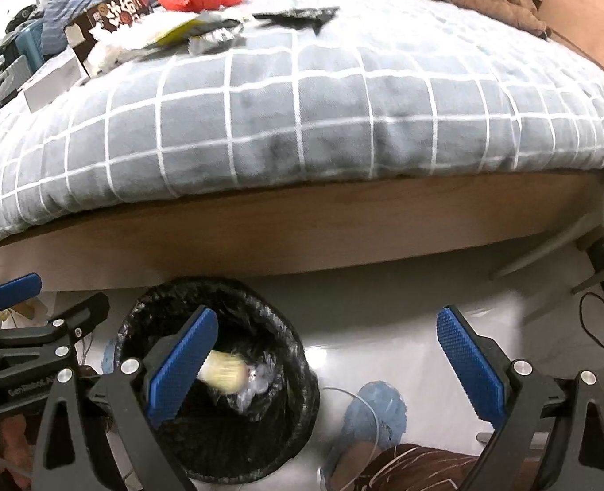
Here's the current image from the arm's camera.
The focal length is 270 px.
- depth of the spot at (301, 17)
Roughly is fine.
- 18 cm
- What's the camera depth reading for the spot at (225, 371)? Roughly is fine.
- 42 cm
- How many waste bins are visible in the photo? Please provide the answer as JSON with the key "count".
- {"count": 1}
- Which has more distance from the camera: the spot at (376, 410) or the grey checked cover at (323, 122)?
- the spot at (376, 410)
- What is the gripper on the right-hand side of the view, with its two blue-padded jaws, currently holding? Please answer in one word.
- Nothing
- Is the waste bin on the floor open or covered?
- Open
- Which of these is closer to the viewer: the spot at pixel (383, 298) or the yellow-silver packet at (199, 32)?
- the yellow-silver packet at (199, 32)
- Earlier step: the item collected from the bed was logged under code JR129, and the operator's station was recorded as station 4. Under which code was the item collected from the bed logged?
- JR129
